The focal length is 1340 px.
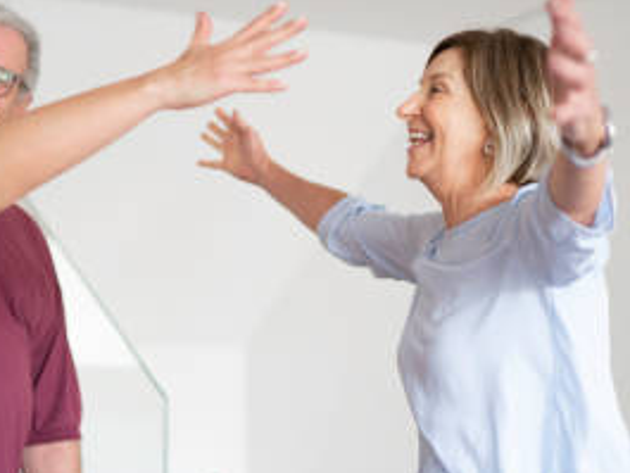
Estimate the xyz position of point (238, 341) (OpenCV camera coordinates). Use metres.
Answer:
(-0.33, 0.46, 5.83)

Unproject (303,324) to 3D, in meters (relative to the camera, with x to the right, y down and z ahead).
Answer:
(-0.05, 0.37, 5.65)

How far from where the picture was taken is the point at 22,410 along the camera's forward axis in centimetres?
178

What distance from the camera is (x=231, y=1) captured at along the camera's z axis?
4598 mm

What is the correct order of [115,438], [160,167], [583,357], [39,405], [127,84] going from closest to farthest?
[127,84] < [583,357] < [39,405] < [115,438] < [160,167]

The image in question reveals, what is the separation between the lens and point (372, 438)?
18.0 ft

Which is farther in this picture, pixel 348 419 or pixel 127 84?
pixel 348 419

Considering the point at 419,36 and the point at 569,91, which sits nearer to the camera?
the point at 569,91

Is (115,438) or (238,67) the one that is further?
(115,438)

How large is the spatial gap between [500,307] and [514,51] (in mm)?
359

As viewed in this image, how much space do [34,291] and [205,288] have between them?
12.1 ft

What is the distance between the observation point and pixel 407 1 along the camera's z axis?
4.59 m

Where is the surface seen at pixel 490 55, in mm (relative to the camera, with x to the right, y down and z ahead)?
(224, -230, 1738)

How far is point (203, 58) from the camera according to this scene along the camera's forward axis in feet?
4.17

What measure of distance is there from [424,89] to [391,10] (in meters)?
2.97

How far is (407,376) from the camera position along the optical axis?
65.6 inches

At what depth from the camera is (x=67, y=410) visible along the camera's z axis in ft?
6.32

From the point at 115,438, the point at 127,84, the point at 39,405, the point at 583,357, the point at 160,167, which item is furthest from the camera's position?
the point at 160,167

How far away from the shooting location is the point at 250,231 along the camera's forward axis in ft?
17.8

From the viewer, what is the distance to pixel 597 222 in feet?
4.49

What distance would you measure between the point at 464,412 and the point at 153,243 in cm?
379

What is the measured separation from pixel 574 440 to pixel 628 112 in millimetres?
2955

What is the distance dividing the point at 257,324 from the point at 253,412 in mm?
384
